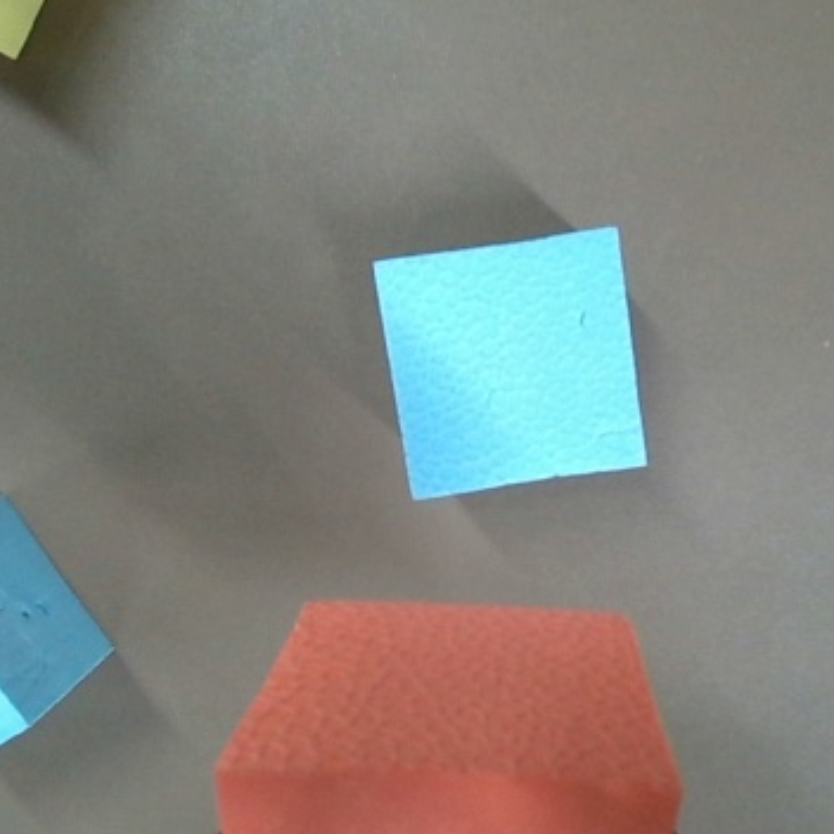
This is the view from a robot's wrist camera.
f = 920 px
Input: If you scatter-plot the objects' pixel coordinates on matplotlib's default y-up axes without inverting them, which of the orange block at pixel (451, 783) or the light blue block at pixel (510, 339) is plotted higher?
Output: the orange block
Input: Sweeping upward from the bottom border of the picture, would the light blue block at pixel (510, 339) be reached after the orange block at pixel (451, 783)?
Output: yes
